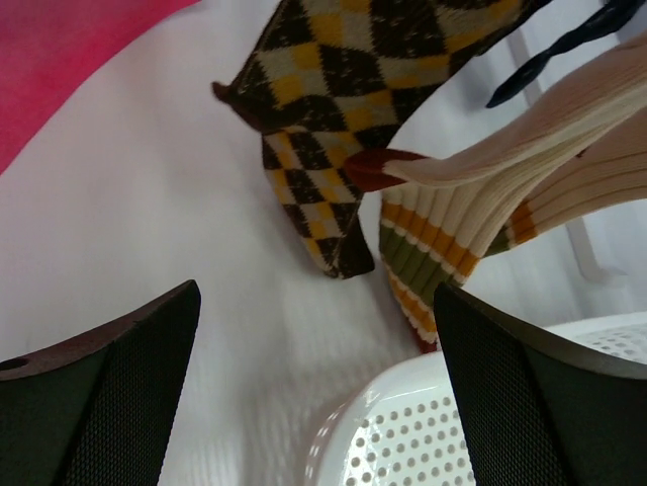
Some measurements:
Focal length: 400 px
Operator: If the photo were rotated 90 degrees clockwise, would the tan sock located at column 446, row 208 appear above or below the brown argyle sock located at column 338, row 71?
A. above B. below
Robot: B. below
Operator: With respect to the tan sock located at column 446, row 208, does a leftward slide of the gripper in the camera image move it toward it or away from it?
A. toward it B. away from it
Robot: B. away from it
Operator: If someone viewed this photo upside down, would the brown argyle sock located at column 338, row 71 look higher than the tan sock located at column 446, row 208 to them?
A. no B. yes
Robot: A. no
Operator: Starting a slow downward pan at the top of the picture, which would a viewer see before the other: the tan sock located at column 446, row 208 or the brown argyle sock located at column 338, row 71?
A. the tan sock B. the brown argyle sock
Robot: B. the brown argyle sock
